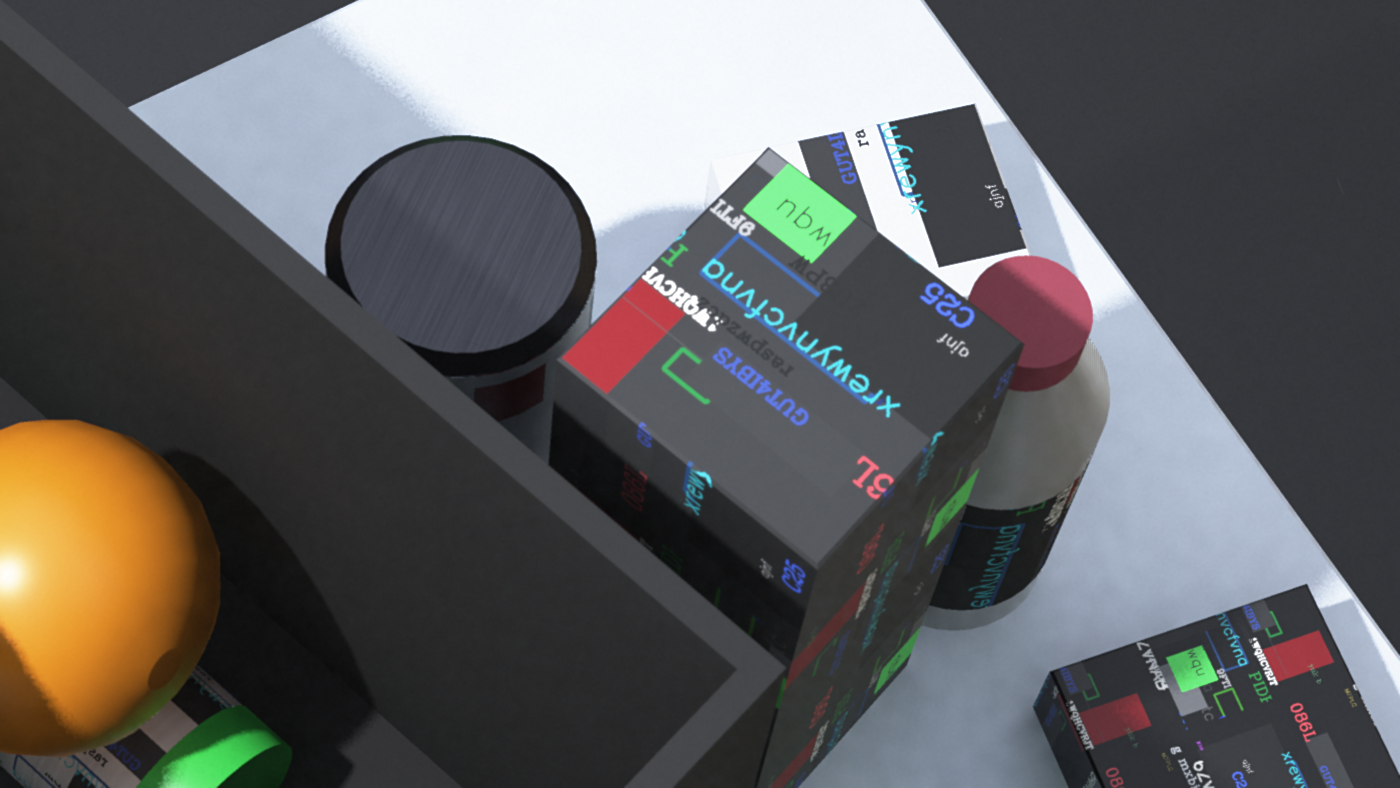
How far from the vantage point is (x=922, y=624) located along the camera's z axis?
893mm

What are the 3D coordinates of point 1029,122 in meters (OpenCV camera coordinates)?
(0.190, -0.156, 1.897)

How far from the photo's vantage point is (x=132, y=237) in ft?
2.40

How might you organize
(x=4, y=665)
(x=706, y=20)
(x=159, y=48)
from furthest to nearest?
(x=159, y=48) → (x=706, y=20) → (x=4, y=665)

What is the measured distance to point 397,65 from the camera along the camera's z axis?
958 millimetres

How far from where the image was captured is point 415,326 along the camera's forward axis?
2.578ft

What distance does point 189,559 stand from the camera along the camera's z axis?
76.4cm

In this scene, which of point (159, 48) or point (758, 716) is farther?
point (159, 48)

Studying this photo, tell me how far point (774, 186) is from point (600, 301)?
212mm

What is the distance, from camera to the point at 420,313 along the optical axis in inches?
31.00

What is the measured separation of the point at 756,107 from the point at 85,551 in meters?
0.29

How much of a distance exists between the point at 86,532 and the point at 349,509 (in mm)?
60

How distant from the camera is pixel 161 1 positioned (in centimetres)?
188.9

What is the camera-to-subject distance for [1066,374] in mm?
786

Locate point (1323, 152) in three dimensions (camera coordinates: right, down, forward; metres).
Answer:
(0.360, -0.139, 1.903)

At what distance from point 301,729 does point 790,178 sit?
0.23 m

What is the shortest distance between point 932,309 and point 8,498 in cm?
21.4

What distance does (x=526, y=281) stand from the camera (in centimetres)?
79.3

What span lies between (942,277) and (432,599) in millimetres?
211

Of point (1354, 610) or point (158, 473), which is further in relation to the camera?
point (1354, 610)

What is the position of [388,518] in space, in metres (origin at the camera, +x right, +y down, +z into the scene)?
(-0.070, 0.028, 0.742)

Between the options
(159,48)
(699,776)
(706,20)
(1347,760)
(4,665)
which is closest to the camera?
(699,776)

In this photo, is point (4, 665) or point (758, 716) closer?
point (758, 716)
